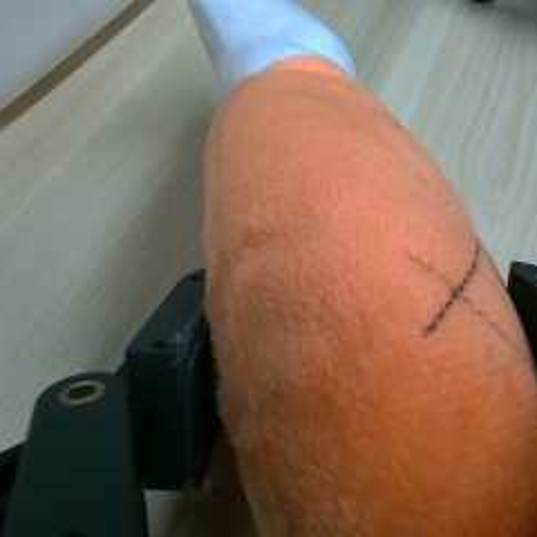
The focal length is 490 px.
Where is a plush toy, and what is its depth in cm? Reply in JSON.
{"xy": [399, 439], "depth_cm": 6.3}
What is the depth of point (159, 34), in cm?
15.5
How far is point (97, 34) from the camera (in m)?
0.148
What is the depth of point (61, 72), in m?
0.138
